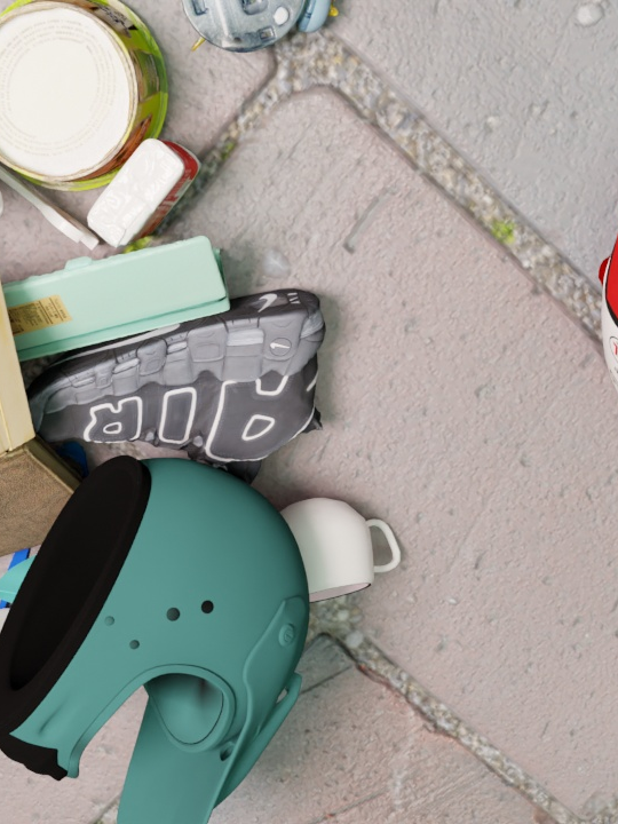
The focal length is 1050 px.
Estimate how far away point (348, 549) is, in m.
0.825
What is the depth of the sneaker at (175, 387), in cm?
82.8
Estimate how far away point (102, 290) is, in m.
0.746
